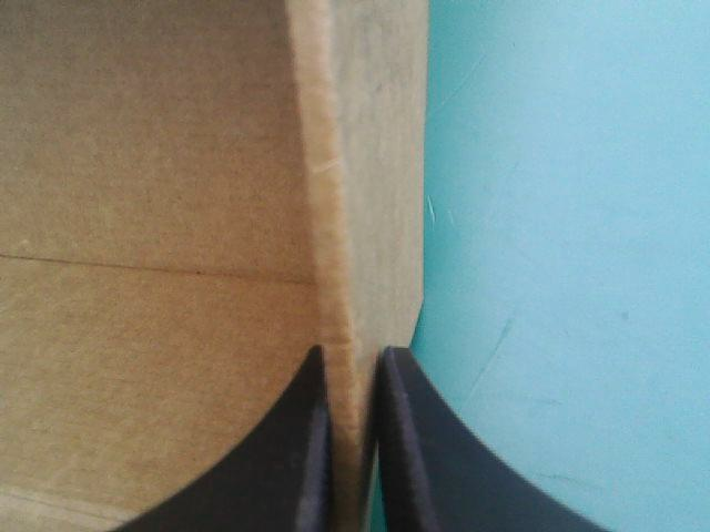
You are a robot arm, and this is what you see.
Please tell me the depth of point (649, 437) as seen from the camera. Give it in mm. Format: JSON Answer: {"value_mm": 166}
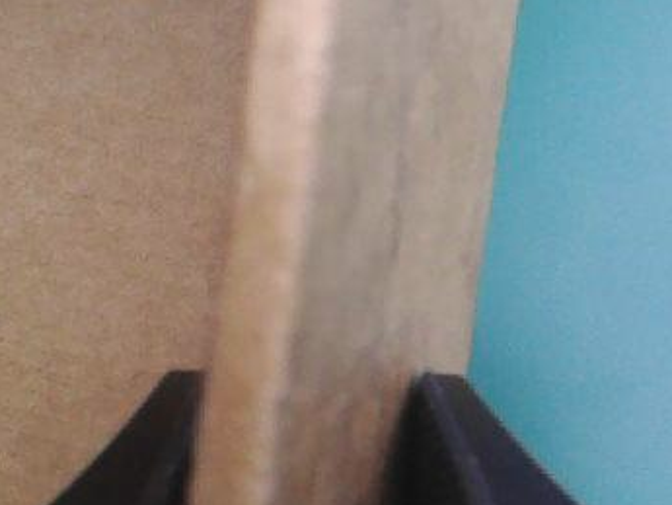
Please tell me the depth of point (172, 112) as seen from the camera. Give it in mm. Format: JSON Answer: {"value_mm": 153}
